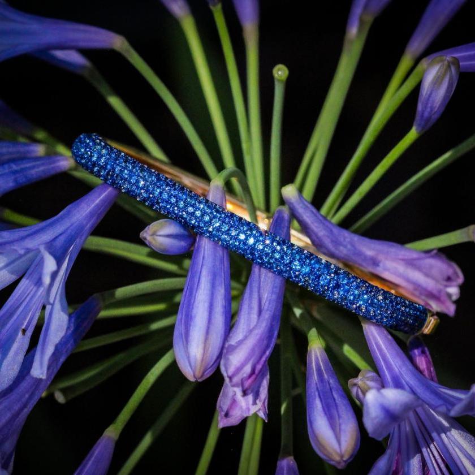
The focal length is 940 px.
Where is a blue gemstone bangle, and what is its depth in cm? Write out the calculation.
Position in the image: (247, 238)
Opposite edges: (74, 148), (425, 329)
Apparent span = √((425 - 74)² + (329 - 148)²) = 395 px
True span ≈ 6.6 cm
Depth = focal length · true span / apparent span = 940 · 6.6 / 395 = 15.7 cm
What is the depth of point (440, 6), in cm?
18.7
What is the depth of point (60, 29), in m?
0.186
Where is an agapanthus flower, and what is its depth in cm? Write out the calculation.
Position in the image: (253, 340)
Opposite edges: (234, 423), (281, 208)
Apparent span = √((281 - 234)² + (423 - 208)²) = 220 px
True span ≈ 3.4 cm
Depth = focal length · true span / apparent span = 940 · 3.4 / 220 = 14.5 cm
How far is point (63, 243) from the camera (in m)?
0.159
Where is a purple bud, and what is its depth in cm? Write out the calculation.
Position in the image: (329, 411)
Opposite edges: (312, 342), (342, 467)
Apparent span = √((342 - 312)² + (467 - 342)²) = 129 px
True span ≈ 2.0 cm
Depth = focal length · true span / apparent span = 940 · 2.0 / 129 = 14.6 cm
